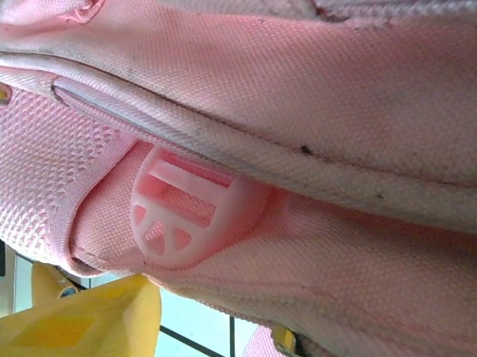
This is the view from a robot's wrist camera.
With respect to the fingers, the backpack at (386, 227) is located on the right.
